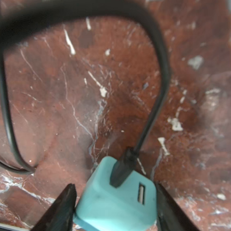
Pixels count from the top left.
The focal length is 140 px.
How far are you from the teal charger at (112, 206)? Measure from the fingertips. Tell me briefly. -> Distance from the claw tips to the teal charger at (112, 206) is estimated at 2.1 cm.
